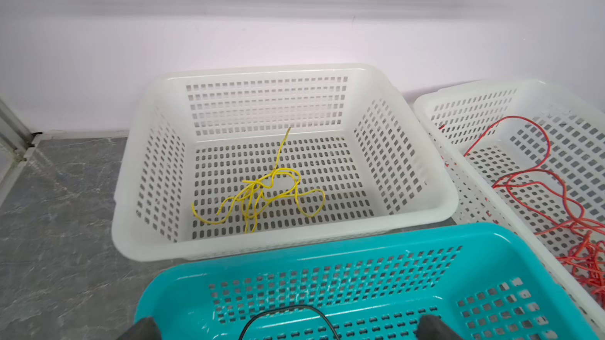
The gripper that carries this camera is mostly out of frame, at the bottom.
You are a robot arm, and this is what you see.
Among the white basket at 212,119 and the teal basket at 464,274, the end effector's fingertips are closer to the teal basket.
